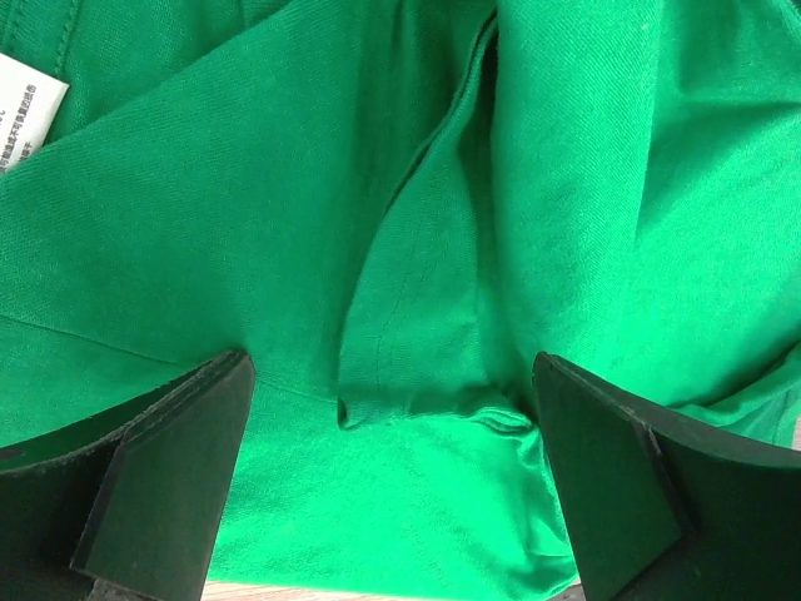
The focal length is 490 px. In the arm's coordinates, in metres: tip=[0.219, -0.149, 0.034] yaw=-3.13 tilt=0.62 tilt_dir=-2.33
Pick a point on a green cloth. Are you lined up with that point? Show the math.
Green cloth: pixel (396, 199)
Going straight down, the gripper lands at: (372, 342)
Gap right in the image ≈ 0.009 m
Gap up in the image ≈ 0.046 m
Image right, in the arm's axes = (cos(yaw), sin(yaw)) = (cos(-3.13), sin(-3.13)) = (-1.000, -0.012)
Image up, in the arm's axes = (-sin(yaw), cos(yaw)) = (0.012, -1.000)
Move = gap right × image right + gap up × image up = 0.009 × (-1.000, -0.012) + 0.046 × (0.012, -1.000) = (-0.008, -0.046) m
New position = tip + move = (0.219, -0.149) + (-0.008, -0.046) = (0.211, -0.195) m
Distance to move = √((-0.008)² + (-0.046)²) = 0.047 m
Lined up (within 0.02 m)? 0.047 ≥ 0.02, so no
